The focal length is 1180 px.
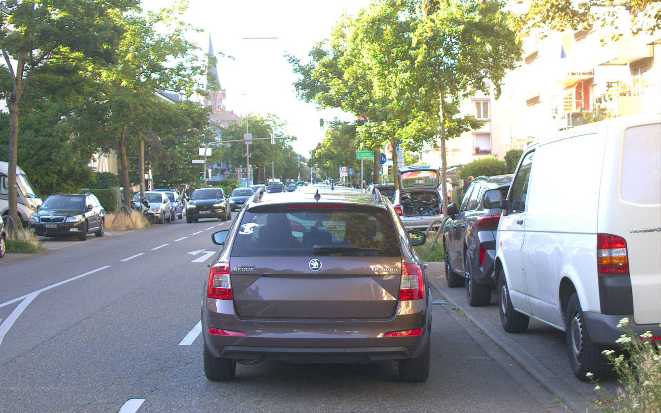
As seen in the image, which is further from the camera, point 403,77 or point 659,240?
point 403,77

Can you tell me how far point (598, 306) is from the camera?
8451mm

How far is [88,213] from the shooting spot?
120 ft

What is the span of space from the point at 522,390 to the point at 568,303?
2.67ft

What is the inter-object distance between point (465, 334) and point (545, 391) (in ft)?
11.0

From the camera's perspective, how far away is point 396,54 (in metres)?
24.8

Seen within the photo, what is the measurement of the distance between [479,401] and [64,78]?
25.9m

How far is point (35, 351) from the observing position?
35.5 feet

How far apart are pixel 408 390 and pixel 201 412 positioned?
1465mm

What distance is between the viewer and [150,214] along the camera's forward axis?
4932 cm

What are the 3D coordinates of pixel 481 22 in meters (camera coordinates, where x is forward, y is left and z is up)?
(23.53, -3.05, 3.56)

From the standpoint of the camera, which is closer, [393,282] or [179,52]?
[393,282]

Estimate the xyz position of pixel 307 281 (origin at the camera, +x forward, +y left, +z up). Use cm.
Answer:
(785, 14, -52)

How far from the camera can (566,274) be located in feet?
30.2

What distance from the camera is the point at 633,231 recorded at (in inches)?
317

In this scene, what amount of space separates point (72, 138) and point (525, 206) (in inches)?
1695

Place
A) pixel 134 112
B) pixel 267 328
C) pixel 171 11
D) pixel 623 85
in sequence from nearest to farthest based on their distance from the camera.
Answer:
pixel 267 328
pixel 134 112
pixel 171 11
pixel 623 85

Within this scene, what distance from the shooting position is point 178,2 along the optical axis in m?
48.7

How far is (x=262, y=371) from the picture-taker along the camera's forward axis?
27.8 feet

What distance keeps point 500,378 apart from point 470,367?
2.08 ft

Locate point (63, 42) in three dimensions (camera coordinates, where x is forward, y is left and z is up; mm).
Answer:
(28884, 6474, 3893)

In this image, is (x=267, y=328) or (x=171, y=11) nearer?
(x=267, y=328)

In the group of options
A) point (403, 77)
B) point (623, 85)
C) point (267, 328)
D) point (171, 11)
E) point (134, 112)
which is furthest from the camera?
point (623, 85)
